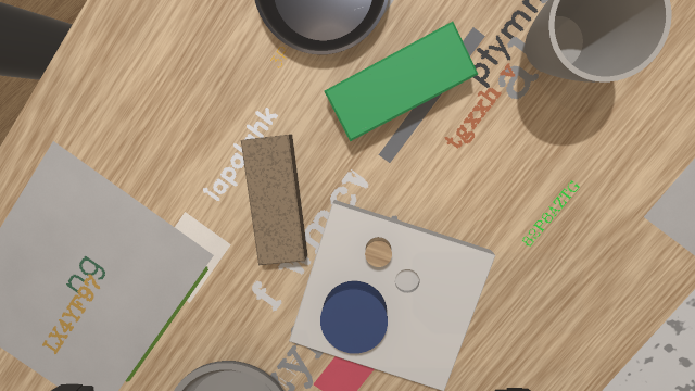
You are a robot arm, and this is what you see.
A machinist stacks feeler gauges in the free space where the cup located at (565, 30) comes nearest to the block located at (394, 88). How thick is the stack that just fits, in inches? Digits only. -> 1
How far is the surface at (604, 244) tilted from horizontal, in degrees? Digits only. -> 0
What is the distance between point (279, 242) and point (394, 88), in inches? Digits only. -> 4
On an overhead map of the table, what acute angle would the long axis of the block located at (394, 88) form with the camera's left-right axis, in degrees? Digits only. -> 28
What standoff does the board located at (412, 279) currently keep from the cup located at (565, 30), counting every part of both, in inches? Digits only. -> 4
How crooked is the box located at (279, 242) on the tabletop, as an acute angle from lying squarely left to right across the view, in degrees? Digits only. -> 84
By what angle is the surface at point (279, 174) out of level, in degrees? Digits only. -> 0
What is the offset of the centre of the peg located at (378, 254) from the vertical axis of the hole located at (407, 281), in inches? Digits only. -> 1
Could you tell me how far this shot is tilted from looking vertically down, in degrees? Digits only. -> 9
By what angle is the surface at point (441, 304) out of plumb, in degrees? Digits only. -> 90
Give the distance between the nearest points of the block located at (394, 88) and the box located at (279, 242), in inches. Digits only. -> 1
